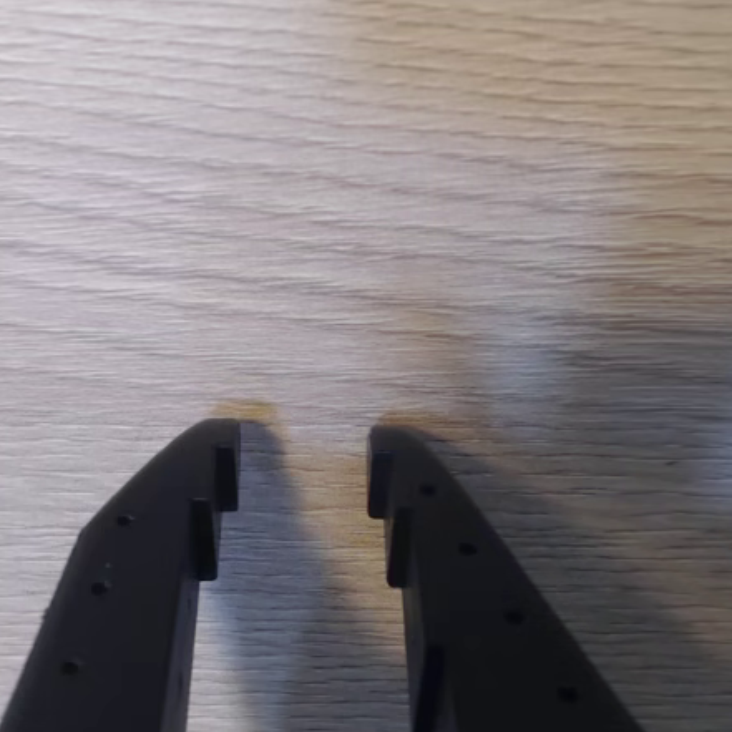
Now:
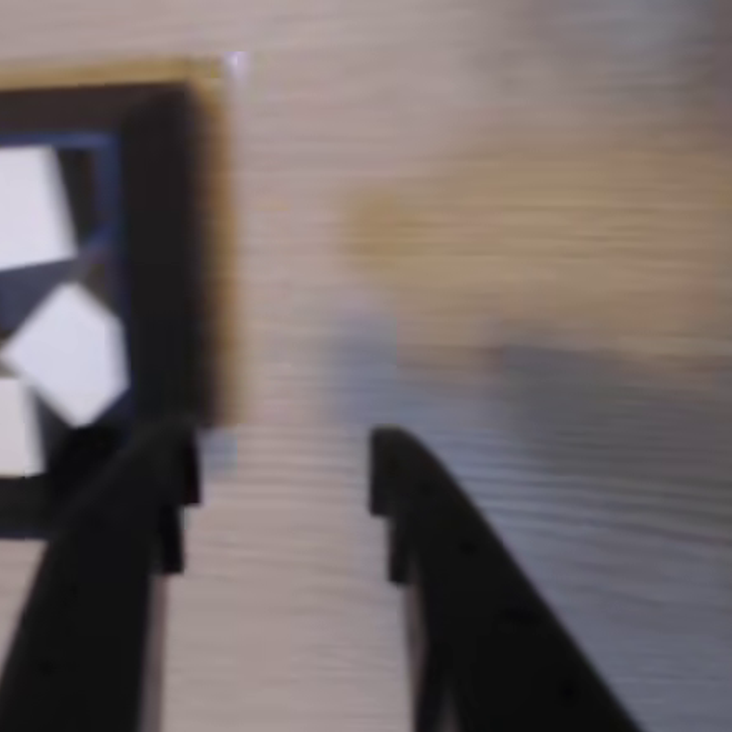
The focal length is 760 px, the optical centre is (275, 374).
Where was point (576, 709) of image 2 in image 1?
on the gripper
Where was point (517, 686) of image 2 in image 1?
on the gripper
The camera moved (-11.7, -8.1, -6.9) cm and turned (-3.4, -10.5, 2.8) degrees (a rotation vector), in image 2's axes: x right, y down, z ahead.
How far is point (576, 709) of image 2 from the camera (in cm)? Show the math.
Same point in image 1: it moves with the camera, so can't triangulate
Depth by eye ≈ 6.8 cm
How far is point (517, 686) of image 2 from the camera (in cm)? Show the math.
Same point in image 1: it moves with the camera, so can't triangulate
Depth by eye ≈ 7.2 cm
